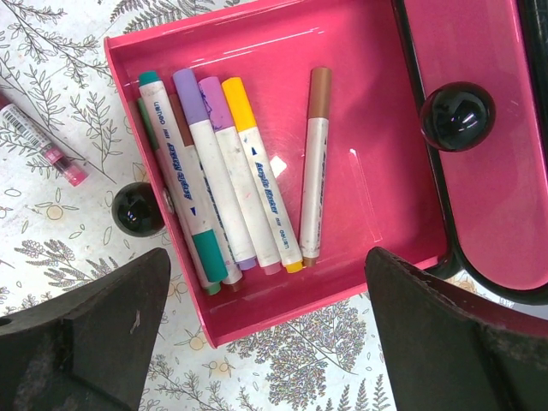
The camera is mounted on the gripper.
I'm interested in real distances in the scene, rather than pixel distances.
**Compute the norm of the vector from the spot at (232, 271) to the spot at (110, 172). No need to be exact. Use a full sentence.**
The Euclidean distance from the spot at (232, 271) to the spot at (110, 172) measures 0.11 m.

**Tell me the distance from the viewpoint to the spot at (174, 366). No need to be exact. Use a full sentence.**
Measured from the camera, the spot at (174, 366) is 0.27 m away.

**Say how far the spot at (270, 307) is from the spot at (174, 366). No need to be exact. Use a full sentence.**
In the real scene, the spot at (270, 307) and the spot at (174, 366) are separated by 0.10 m, point to point.

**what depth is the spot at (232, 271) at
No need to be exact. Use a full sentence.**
Measured from the camera, the spot at (232, 271) is 0.22 m away.

